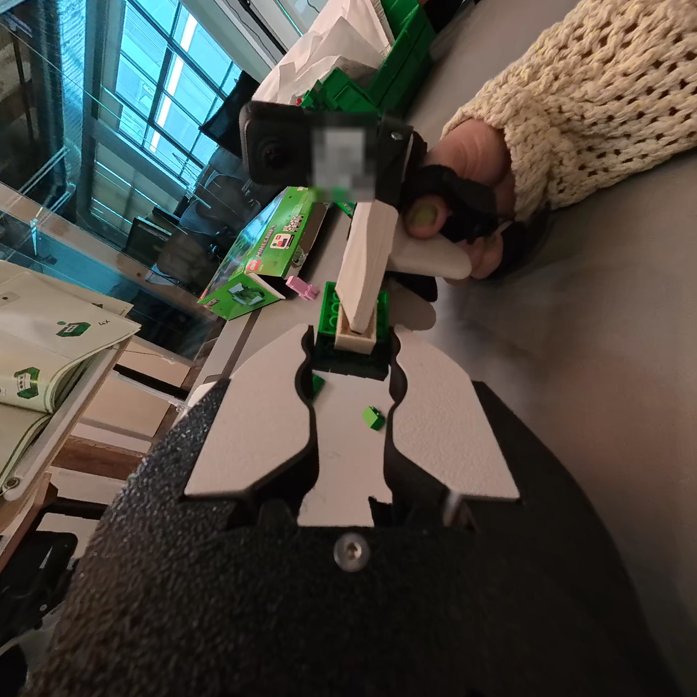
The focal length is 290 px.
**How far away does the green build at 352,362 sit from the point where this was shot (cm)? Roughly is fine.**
12 cm.

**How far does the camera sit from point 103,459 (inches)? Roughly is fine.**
78 in.

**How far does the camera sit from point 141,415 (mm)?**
3284 mm.

